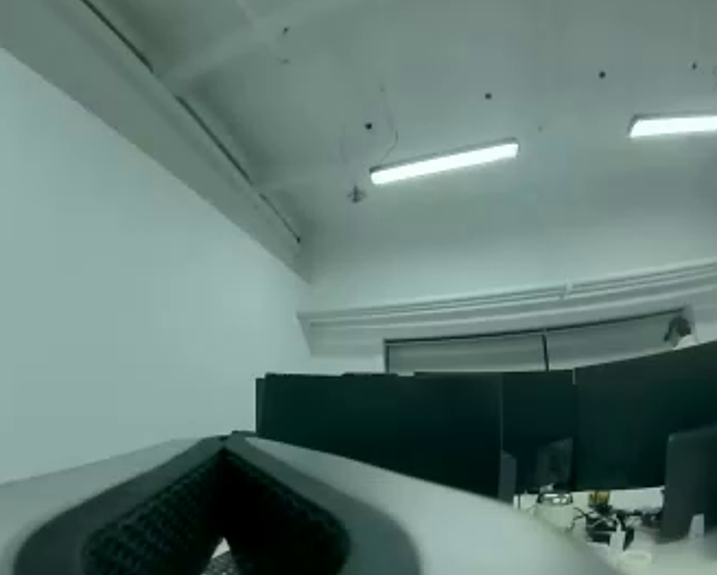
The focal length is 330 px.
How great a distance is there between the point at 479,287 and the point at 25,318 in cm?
385.9

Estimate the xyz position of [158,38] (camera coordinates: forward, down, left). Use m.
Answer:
(1.888, -2.025, 1.390)

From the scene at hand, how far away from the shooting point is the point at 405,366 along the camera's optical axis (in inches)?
159.73

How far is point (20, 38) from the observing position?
3.050 ft

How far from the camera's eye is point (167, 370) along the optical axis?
165.1 cm

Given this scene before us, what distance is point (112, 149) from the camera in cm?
138.9

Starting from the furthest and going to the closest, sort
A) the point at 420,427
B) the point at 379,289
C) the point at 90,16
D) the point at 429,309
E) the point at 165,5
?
the point at 379,289 > the point at 429,309 > the point at 165,5 > the point at 90,16 > the point at 420,427

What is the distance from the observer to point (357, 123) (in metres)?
3.008

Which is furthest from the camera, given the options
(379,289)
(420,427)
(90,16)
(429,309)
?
(379,289)

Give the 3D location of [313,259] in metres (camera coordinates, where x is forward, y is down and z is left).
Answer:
(4.413, -0.375, 0.576)

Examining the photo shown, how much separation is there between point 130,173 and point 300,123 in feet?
6.044

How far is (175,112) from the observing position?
86.41 inches

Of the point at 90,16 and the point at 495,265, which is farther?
the point at 495,265

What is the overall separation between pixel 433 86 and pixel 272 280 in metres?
2.269

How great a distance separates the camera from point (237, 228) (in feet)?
8.640

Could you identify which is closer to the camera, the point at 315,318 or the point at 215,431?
the point at 215,431

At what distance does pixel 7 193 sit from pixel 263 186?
8.847ft

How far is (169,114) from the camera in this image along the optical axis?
2.197m

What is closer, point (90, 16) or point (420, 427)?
point (420, 427)

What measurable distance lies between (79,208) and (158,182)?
0.674 meters

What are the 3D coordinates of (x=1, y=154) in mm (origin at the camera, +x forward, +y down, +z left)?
(749, -574, 1384)

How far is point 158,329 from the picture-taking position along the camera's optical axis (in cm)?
161.9

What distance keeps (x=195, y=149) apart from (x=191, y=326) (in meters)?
1.668
